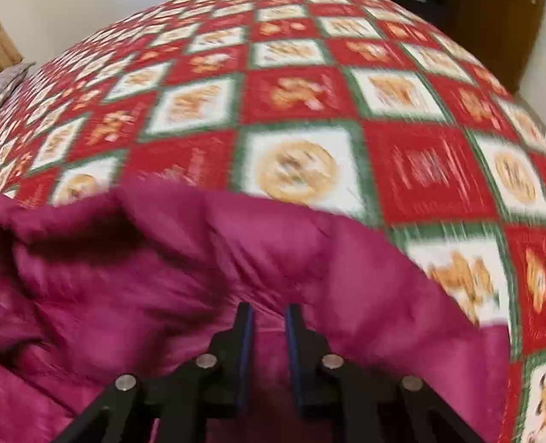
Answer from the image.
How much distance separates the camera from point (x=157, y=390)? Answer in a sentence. The z-distance from the camera to point (x=157, y=390) is 6.2 cm.
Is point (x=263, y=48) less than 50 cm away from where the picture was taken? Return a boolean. True
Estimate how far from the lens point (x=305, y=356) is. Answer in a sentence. As far as I can tell, point (x=305, y=356) is 8.0 cm from the camera.
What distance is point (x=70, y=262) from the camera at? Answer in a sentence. From where the picture was taken, point (x=70, y=262) is about 13.6 cm away.
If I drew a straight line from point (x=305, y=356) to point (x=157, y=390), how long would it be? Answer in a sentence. The estimated distance from point (x=157, y=390) to point (x=305, y=356) is 5.0 cm.
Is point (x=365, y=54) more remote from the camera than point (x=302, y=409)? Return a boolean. True
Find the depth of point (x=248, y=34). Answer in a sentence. From the viewpoint of this photo, point (x=248, y=34) is 31.6 cm away.
